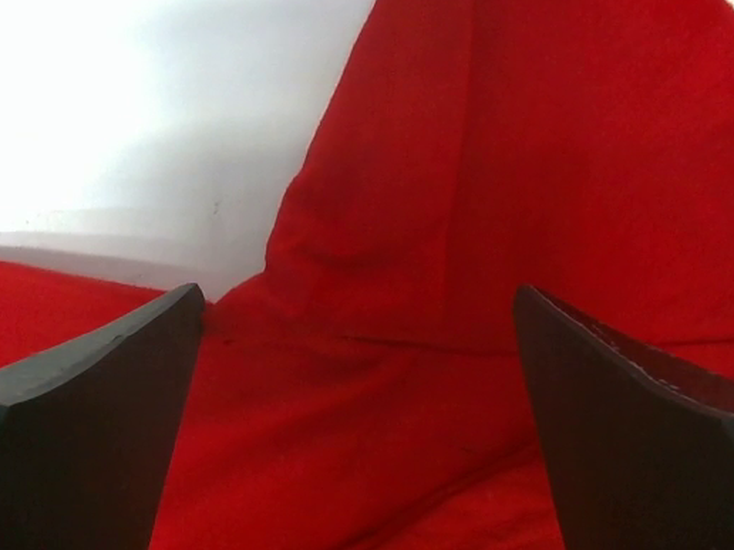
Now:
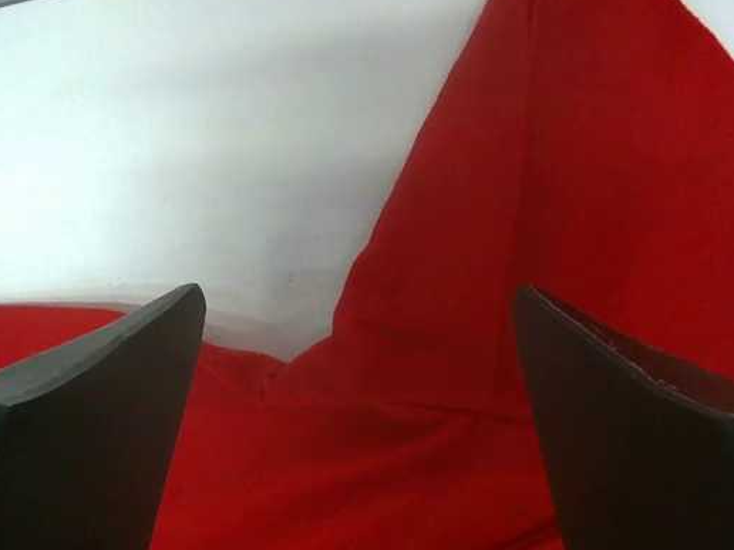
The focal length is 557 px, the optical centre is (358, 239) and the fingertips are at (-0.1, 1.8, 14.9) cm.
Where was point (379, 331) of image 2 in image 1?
[316, 263]
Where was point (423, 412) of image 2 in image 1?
[366, 347]
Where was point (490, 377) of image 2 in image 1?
[435, 308]
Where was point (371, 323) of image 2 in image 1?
[308, 254]
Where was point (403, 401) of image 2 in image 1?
[344, 335]
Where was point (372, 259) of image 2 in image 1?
[307, 185]
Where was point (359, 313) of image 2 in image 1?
[294, 244]
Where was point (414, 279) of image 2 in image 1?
[352, 203]
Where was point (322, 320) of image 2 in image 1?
[252, 252]
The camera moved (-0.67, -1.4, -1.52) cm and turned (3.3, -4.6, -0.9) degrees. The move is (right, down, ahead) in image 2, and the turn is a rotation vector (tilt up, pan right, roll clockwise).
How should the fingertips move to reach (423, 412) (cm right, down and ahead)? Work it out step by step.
Same point in image 1: (366, 347)
Lens distortion: small
Without the rotation = (366, 347) rotated by (-3.3, 4.6, 0.9) degrees = (409, 382)
Disparity in y = 382 − 412 = -30 px
Pixels from centre = 382 − 239 = 143 px
Depth = (focal length × move down − pixels from centre × move ahead) ÷ disparity = (557 × (-1.4) − 143 × (-1.52)) ÷ (-30) = (-779.8 − (-217.36)) ÷ (-30) = -562.44 ÷ (-30) = 18.7 cm
Right of the camera = (x − centre x) × depth ÷ focal length = (423 − 358) × 18.7 ÷ 557 = 2.2 cm
Down from the camera = (y − centre y) × depth ÷ focal length = (412 − 239) × 18.7 ÷ 557 = 5.8 cm
Offset = (right, down, depth) − fingertips = (2.2, 5.8, 18.7) − (-0.1, 1.8, 14.9) = (2.3, 4.0, 3.8) cm
Between the fingers? no
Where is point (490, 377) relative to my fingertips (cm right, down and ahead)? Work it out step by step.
Same point in image 1: (435, 308)
Lens distortion: small
Without the rotation = (435, 308) rotated by (-3.3, 4.6, 0.9) degrees = (481, 344)
Disparity in y = 344 − 377 = -33 px
Pixels from centre = 344 − 239 = 105 px
Depth = (focal length × move down − pixels from centre × move ahead) ÷ disparity = (557 × (-1.4) − 105 × (-1.52)) ÷ (-33) = (-779.8 − (-159.6)) ÷ (-33) = -620.2 ÷ (-33) = 18.8 cm
Right of the camera = (x − centre x) × depth ÷ focal length = (490 − 358) × 18.8 ÷ 557 = 4.5 cm
Down from the camera = (y − centre y) × depth ÷ focal length = (377 − 239) × 18.8 ÷ 557 = 4.7 cm
Offset = (right, down, depth) − fingertips = (4.5, 4.7, 18.8) − (-0.1, 1.8, 14.9) = (4.6, 2.9, 3.9) cm
Between the fingers? no
